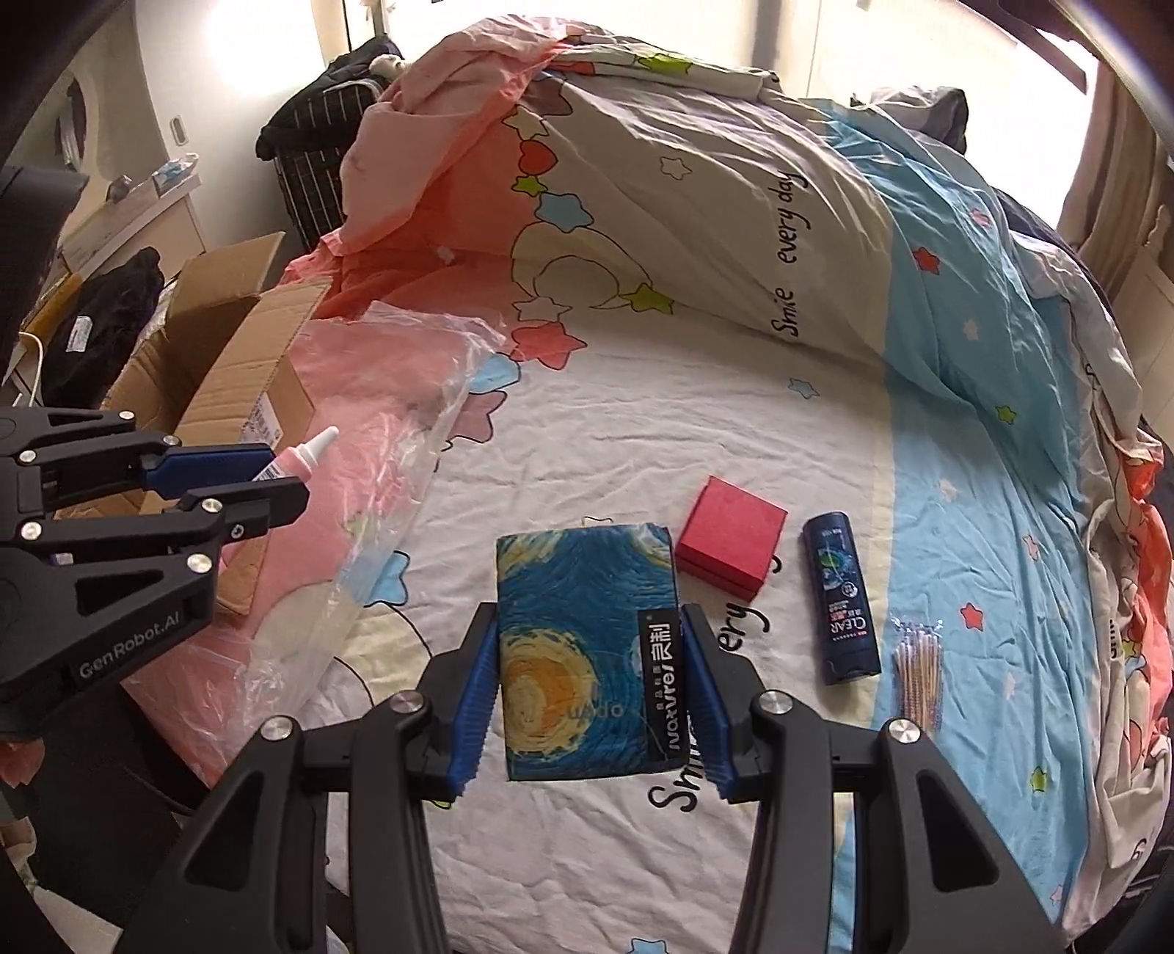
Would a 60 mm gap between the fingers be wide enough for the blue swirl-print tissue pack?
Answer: yes
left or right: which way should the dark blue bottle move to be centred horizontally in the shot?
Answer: left
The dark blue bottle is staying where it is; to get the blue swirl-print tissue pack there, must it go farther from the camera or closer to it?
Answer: farther
